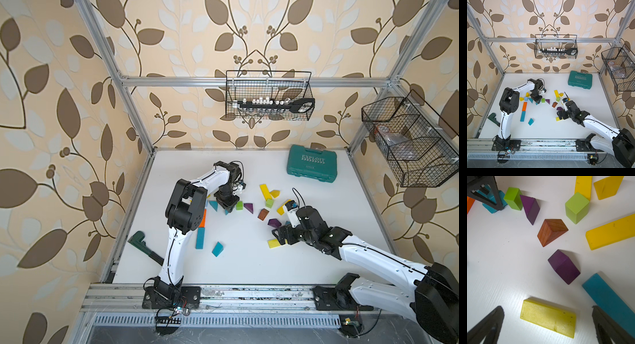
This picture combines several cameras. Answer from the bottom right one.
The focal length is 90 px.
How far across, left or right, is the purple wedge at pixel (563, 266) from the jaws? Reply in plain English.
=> For the fingers to line up with the purple wedge at pixel (563, 266), the hand should shift 2.7 cm right.
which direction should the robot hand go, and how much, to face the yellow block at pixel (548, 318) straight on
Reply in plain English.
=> Lining up the fingers on the yellow block at pixel (548, 318) means moving them 0.3 cm right and 5.7 cm down.
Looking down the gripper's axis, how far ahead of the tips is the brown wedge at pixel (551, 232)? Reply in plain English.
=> Along the tool axis, the brown wedge at pixel (551, 232) sits beyond the tool tip by 10.1 cm.
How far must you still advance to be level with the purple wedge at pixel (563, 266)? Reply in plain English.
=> Moving straight along its axis, the tool tip reaches the level of the purple wedge at pixel (563, 266) after 6.5 cm.
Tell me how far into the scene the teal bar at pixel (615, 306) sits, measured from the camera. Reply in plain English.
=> Measured from the camera, the teal bar at pixel (615, 306) is 13.1 cm away.
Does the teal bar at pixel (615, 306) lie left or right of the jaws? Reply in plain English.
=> With the gripper as reference, the teal bar at pixel (615, 306) sits to the right.
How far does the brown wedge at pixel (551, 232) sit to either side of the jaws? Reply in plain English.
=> To be in line with the brown wedge at pixel (551, 232), the fingertips should slide 0.8 cm right.
